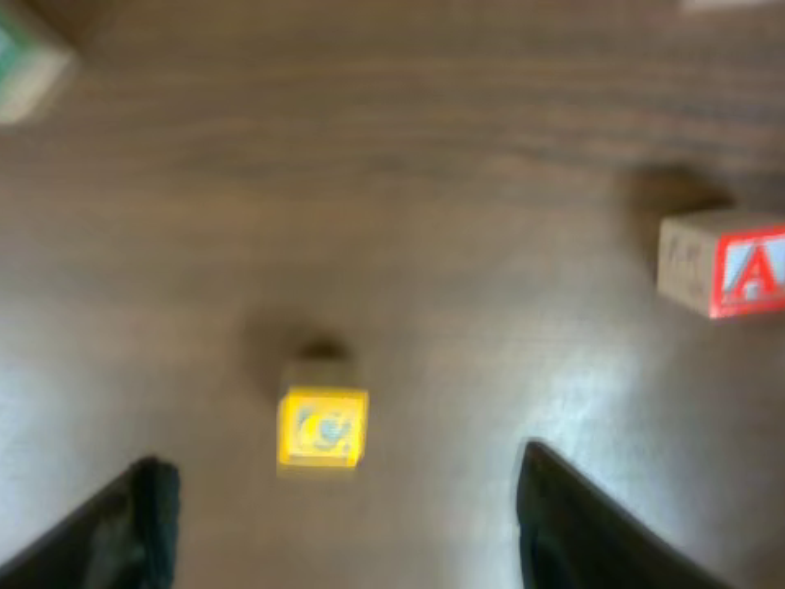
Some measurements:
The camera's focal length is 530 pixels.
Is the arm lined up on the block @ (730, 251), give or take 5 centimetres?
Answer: no
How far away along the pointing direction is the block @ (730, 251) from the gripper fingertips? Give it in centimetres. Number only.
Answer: 8
